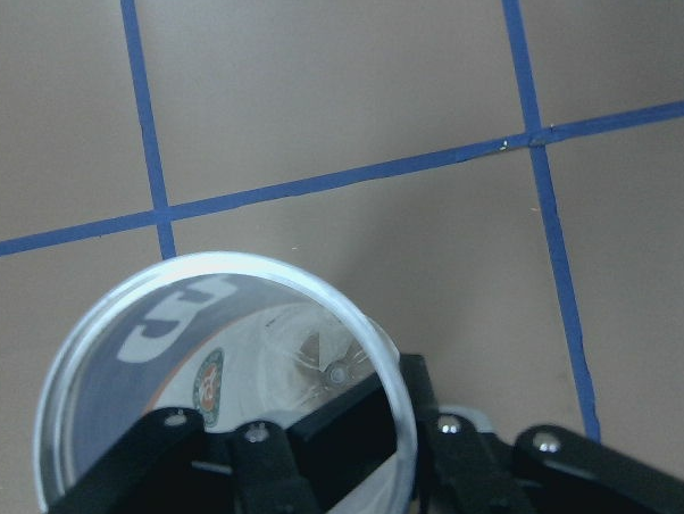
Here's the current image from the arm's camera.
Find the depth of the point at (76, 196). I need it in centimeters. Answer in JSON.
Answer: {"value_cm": 37.1}
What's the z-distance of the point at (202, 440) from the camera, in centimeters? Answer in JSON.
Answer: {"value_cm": 11.0}
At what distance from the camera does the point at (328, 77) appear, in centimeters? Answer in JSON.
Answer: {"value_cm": 35.3}
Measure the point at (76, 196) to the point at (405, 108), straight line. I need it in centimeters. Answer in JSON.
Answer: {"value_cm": 23.2}
